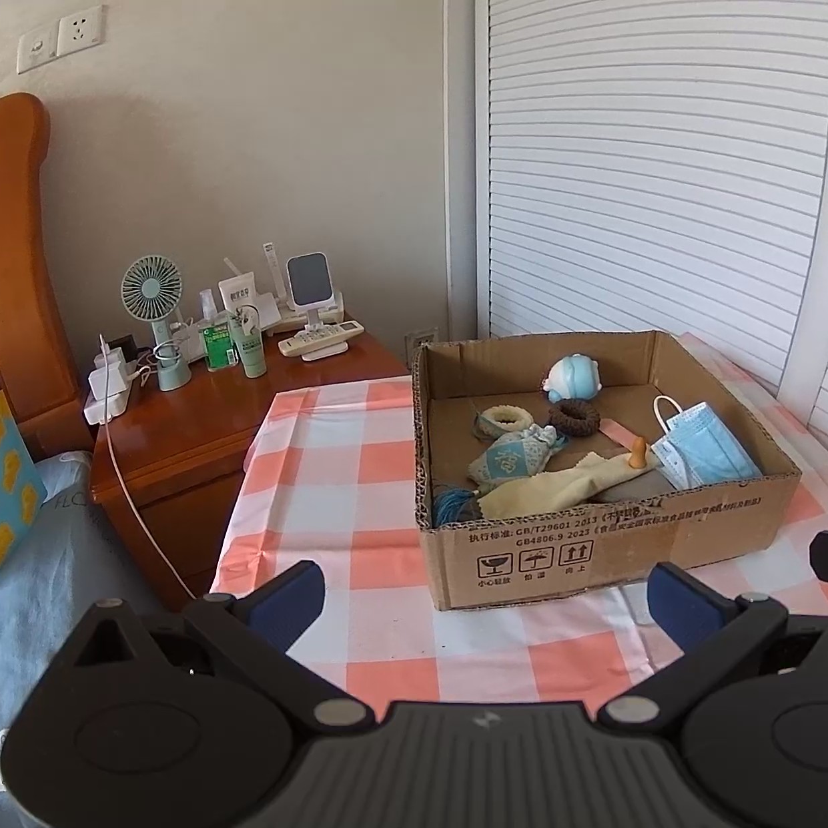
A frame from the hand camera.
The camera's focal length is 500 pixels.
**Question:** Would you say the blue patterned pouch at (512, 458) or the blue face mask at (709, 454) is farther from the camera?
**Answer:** The blue patterned pouch

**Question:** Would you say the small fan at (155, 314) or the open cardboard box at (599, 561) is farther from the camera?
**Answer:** The small fan

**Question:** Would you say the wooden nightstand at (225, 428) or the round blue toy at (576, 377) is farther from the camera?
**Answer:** The wooden nightstand

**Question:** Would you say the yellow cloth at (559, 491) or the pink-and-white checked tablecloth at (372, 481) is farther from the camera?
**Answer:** The pink-and-white checked tablecloth

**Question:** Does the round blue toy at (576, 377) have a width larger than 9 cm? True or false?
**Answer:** False

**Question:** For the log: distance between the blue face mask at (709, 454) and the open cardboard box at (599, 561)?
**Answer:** 107 mm

